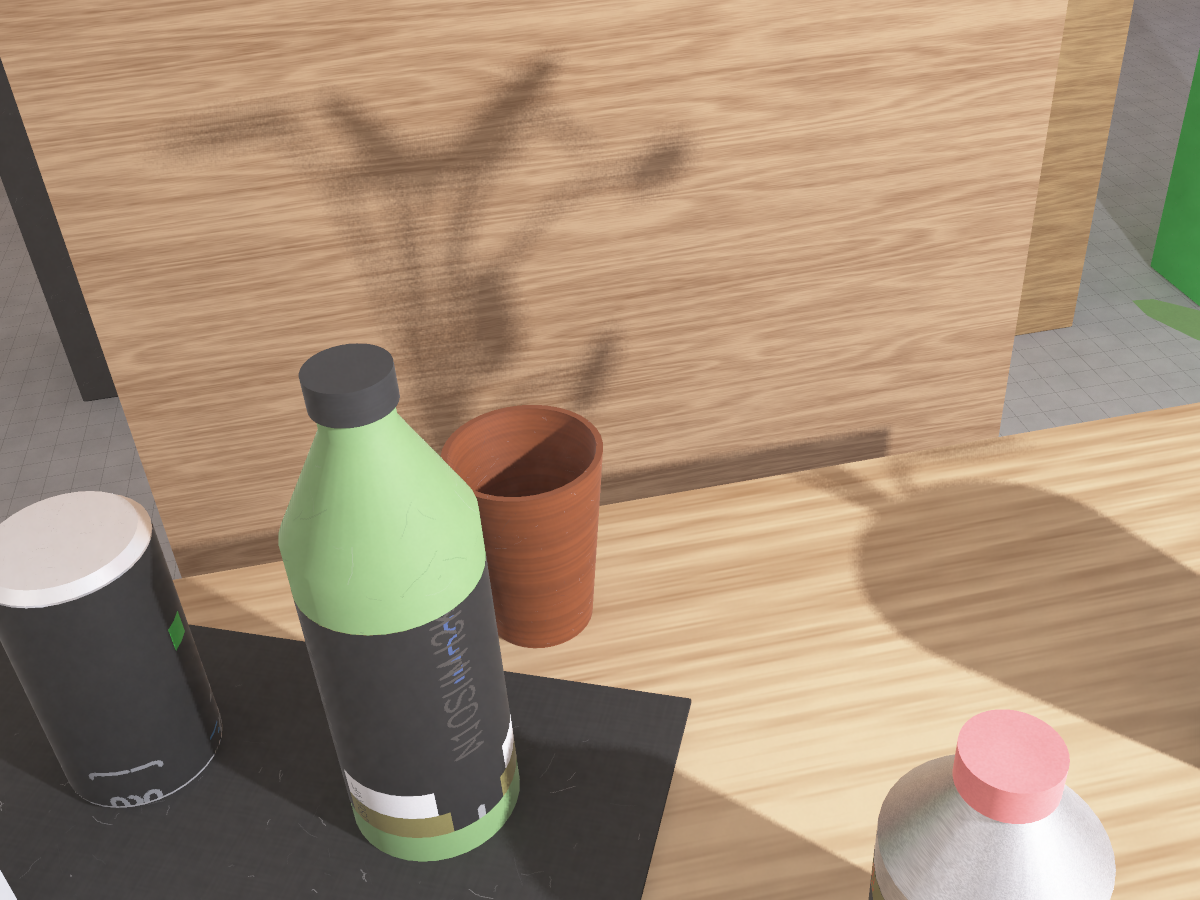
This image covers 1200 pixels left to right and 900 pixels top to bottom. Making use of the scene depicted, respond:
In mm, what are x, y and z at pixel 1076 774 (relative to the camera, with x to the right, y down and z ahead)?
(195, 132, 504)

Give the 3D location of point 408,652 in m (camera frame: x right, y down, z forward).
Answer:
(-0.065, 0.069, 0.419)

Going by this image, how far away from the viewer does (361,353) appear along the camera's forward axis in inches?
15.67

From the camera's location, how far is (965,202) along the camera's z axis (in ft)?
3.244

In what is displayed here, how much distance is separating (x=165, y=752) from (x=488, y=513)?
16.3cm

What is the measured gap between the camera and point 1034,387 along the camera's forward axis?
5.950ft

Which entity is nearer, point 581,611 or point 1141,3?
point 581,611

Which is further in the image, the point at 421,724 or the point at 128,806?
the point at 128,806

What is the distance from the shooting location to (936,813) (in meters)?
0.357

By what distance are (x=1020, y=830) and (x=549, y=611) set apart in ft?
0.865

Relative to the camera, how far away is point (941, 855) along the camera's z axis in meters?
0.351

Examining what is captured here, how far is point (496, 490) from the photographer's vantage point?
58.6 cm

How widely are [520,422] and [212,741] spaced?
0.194 meters

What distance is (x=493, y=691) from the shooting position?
46.1 cm

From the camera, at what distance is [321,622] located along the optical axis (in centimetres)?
41.7

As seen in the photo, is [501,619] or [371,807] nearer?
[371,807]

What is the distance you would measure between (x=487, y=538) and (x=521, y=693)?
0.075m

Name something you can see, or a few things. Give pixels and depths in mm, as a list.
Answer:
- can [105,648]: 464 mm
- cup [535,528]: 527 mm
